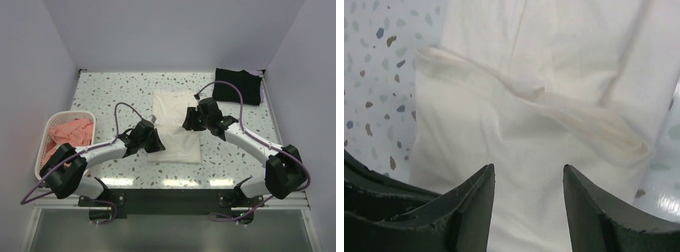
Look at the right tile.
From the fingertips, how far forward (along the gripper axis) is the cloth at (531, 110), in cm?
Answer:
Around 8.3 centimeters forward.
